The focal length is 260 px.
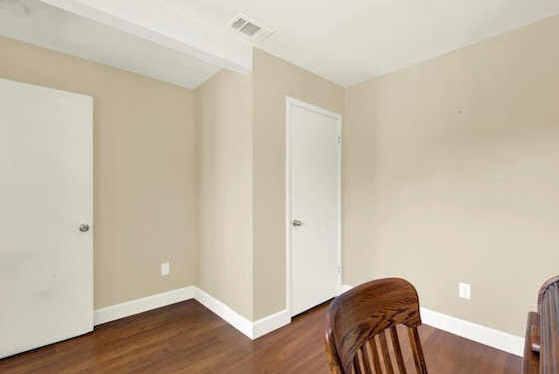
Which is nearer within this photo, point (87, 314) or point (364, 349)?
point (364, 349)

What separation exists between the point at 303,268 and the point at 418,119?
1.76 metres

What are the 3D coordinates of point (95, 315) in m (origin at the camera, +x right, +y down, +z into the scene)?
(-1.65, 1.15, 2.31)

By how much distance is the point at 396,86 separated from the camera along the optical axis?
2.53 meters

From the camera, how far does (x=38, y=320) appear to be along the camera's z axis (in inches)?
77.1

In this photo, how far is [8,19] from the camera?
70.5 inches

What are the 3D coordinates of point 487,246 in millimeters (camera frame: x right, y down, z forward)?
(1610, 464, 2004)

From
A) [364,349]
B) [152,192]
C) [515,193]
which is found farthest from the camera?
[152,192]

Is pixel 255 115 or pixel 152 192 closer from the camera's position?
pixel 255 115

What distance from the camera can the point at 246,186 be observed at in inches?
87.1

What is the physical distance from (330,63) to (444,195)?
5.11ft

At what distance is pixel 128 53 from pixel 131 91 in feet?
1.36

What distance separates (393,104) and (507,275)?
5.57ft

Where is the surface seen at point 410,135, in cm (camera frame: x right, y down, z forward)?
(122, -48, 243)

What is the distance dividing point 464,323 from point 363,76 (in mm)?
2415

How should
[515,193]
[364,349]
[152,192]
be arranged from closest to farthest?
[364,349]
[515,193]
[152,192]

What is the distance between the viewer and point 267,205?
2244 mm

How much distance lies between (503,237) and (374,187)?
1086 mm

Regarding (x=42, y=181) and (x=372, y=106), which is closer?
(x=42, y=181)

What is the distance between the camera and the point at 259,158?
7.19 ft

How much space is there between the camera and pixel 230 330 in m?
2.24

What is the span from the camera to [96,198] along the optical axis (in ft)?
7.76

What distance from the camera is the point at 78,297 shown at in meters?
2.13
